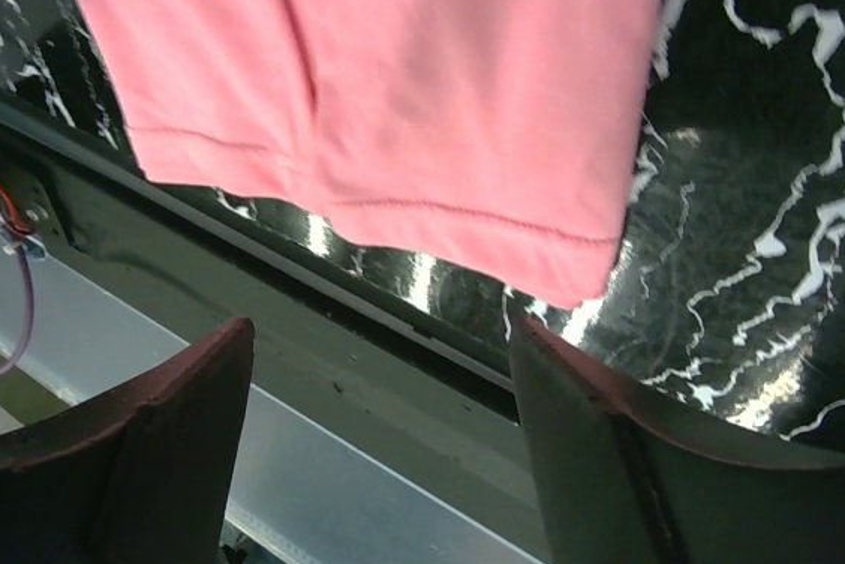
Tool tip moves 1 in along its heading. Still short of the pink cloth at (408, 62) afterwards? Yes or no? Yes
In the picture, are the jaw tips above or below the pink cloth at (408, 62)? Below
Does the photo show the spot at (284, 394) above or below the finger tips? Below
